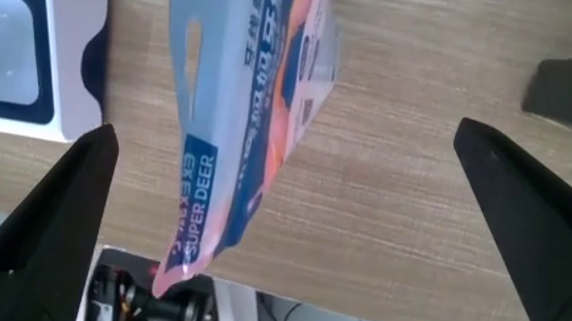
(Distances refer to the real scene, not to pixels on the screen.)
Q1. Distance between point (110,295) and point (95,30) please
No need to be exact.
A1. approximately 32 inches

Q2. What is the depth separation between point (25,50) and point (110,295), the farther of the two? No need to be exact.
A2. approximately 27 inches

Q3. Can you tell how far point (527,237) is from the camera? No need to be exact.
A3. approximately 4 inches

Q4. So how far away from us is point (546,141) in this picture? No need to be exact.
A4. approximately 12 inches

